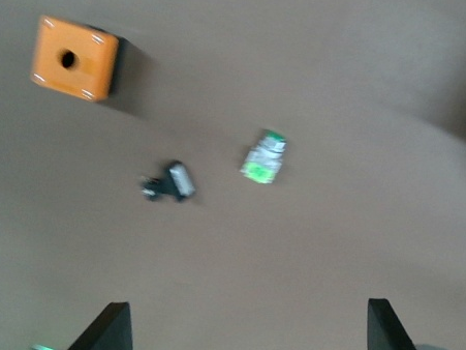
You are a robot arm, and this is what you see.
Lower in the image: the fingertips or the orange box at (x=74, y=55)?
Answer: the fingertips
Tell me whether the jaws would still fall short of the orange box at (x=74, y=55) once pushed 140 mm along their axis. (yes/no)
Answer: yes
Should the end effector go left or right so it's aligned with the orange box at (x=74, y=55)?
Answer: left
